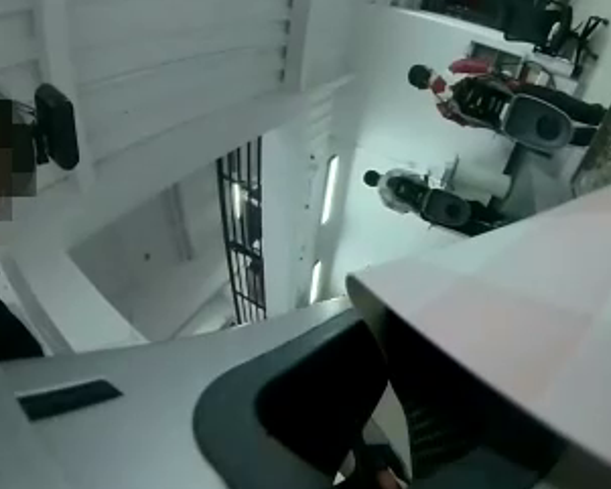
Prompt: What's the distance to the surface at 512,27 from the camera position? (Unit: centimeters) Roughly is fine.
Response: about 234 centimeters

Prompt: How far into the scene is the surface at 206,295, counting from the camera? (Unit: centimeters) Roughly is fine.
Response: about 768 centimeters

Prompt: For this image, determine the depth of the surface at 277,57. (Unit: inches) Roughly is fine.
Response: about 98 inches

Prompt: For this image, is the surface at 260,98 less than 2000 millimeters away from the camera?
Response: no

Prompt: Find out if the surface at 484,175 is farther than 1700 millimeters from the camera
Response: yes

